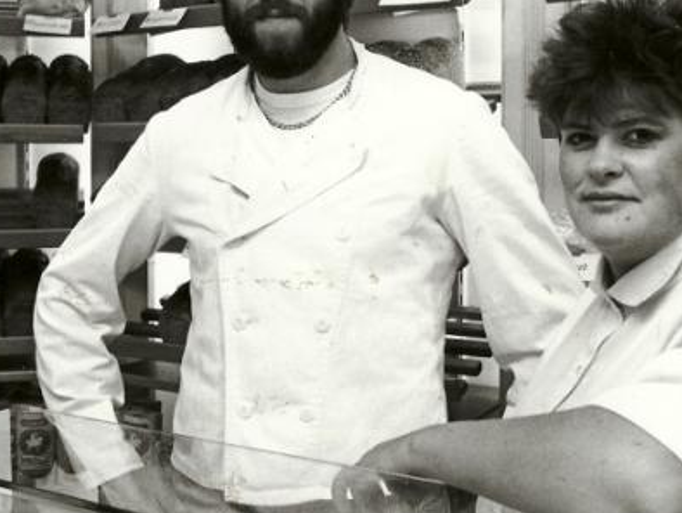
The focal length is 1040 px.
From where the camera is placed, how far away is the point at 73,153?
11.8 feet

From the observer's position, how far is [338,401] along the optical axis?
5.32 ft

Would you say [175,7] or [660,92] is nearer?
[660,92]

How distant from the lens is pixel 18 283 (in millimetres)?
3276

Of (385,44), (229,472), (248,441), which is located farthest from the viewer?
(385,44)

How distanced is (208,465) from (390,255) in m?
0.65

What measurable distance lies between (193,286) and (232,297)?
0.42 ft

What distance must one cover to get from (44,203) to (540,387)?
2306 mm

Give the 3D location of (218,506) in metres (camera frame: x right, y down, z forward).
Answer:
(-0.12, 0.24, 1.01)

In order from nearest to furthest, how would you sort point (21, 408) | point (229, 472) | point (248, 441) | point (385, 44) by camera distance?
point (229, 472), point (21, 408), point (248, 441), point (385, 44)

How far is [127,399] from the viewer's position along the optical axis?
317 cm

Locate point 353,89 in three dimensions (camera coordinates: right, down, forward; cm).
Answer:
(2, -28, 174)

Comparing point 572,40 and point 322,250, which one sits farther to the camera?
point 322,250

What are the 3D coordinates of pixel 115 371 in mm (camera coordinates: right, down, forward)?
(-408, 207, 1886)

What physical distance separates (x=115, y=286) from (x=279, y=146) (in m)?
0.41

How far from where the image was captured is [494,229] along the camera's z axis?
163 centimetres

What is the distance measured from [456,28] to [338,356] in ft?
5.08

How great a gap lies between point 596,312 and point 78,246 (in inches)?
38.8

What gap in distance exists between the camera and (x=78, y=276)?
6.01 feet

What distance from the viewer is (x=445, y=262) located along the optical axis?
1.70 m

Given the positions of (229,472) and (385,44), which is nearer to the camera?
(229,472)

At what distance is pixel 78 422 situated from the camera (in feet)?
4.03

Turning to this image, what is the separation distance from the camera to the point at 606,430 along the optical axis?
2.82ft
